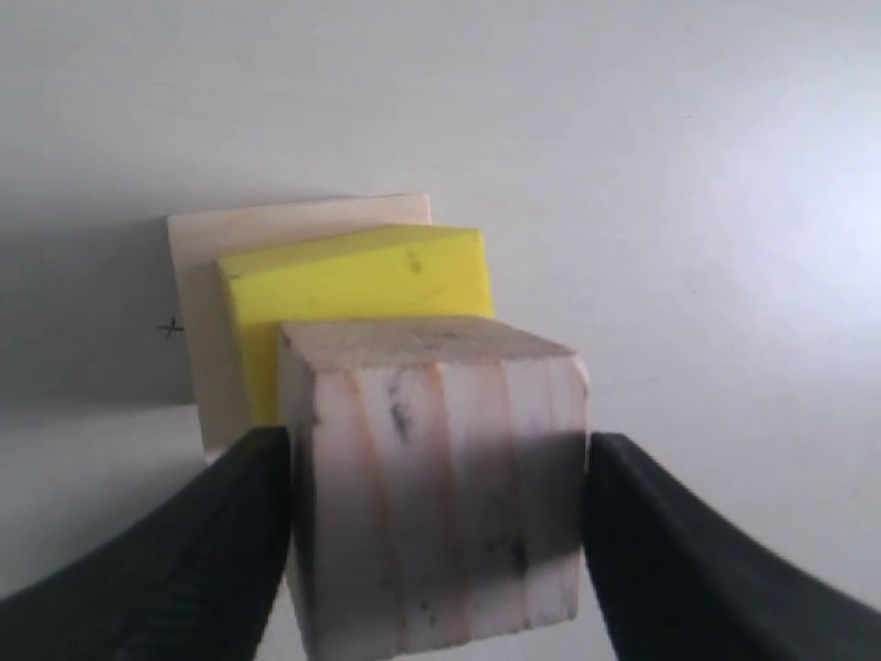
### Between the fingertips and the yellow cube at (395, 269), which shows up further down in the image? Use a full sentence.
The fingertips are further down in the image.

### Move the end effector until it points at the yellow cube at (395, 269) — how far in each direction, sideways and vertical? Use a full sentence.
Aligning the claw with the yellow cube at (395, 269) in the tool frame takes 11 millimeters to the left and 24 millimeters up.

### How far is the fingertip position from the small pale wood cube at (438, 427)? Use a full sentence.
Measured at the fingertips, my distance to the small pale wood cube at (438, 427) is 18 millimeters.

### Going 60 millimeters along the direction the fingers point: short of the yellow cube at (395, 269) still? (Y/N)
N.

